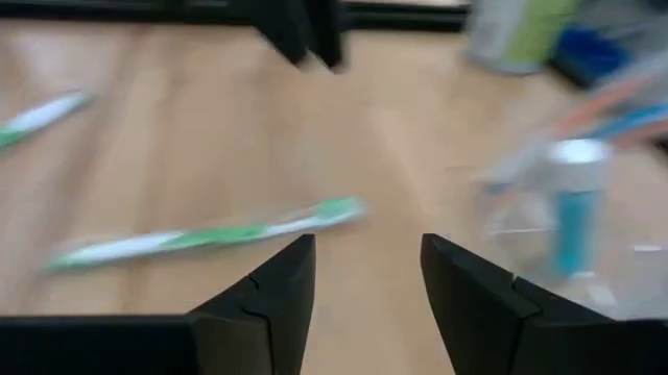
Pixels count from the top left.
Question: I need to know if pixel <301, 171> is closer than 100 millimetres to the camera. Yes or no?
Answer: No.

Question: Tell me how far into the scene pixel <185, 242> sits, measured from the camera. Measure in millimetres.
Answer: 208

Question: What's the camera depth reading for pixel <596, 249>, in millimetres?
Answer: 250

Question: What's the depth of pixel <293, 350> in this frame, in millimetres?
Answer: 77

